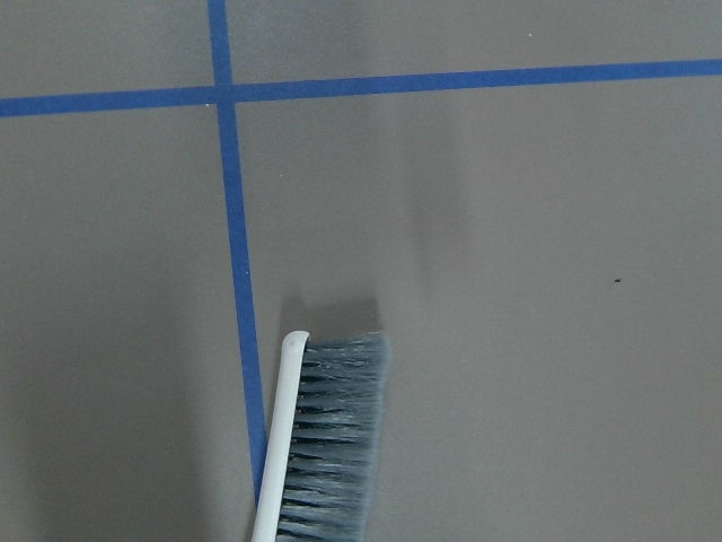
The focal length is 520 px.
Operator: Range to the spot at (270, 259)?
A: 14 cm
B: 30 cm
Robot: B
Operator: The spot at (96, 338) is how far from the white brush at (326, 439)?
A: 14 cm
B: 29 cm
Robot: A
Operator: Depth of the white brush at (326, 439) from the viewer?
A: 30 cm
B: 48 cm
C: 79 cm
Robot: A
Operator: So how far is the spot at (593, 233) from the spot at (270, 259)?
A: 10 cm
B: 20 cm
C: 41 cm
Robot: B
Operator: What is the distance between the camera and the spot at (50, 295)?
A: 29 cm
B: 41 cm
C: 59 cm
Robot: A
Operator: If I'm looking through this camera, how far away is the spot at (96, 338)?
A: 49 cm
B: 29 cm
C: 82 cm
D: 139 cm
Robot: B
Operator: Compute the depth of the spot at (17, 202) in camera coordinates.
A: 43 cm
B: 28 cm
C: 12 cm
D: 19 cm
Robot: B
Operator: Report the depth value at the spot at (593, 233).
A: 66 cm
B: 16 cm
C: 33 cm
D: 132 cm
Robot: C
